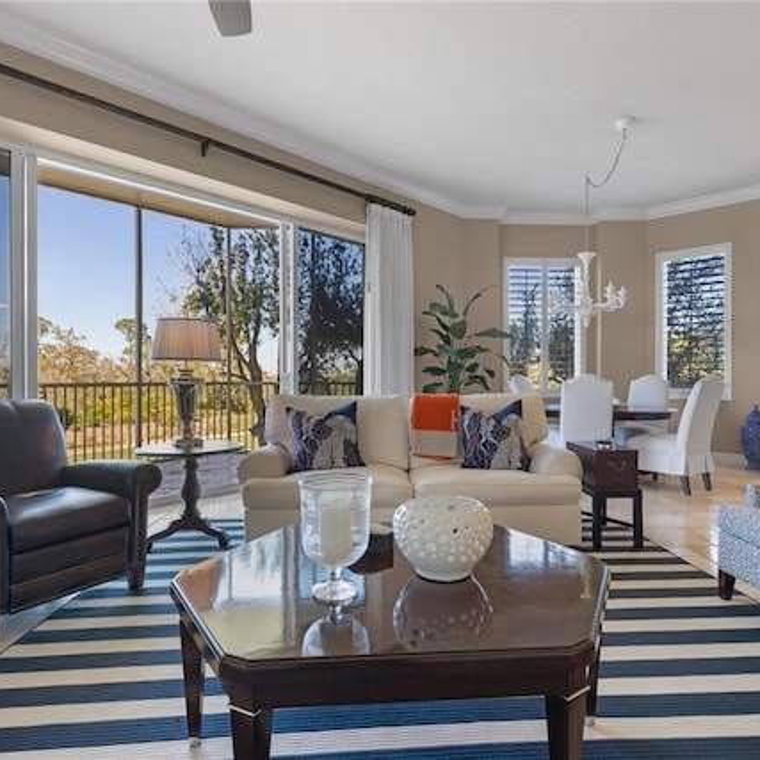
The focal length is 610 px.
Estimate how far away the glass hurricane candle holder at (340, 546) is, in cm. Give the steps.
Edge pixels: (336, 470), (336, 605)
True size: about 36.3 cm
Size in the image = 605 - 470 = 135 px
Depth = focal length * true size / size in the image = 610 * 36.3 / 135 = 164.0 cm
